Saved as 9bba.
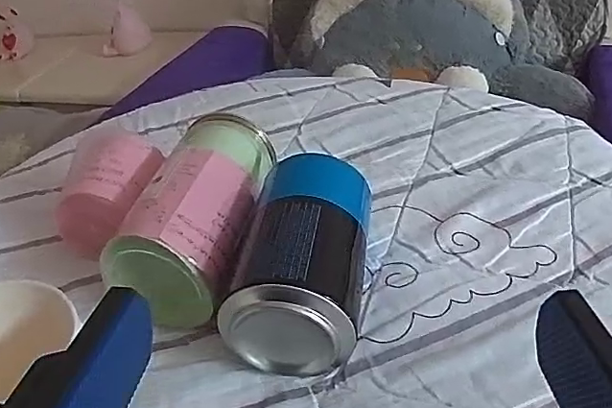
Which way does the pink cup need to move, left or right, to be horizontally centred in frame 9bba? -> Right.
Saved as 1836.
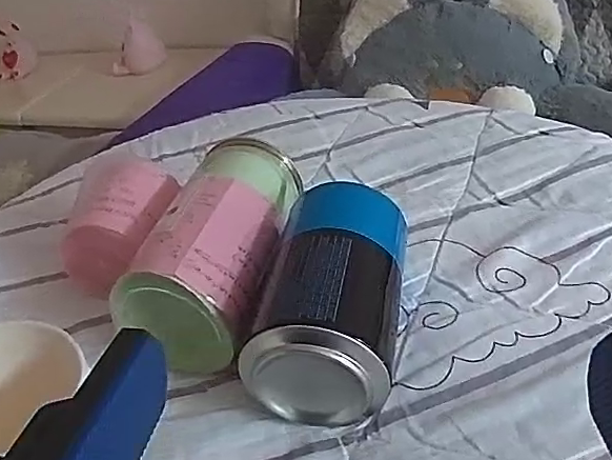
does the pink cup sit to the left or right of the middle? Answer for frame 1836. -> Left.
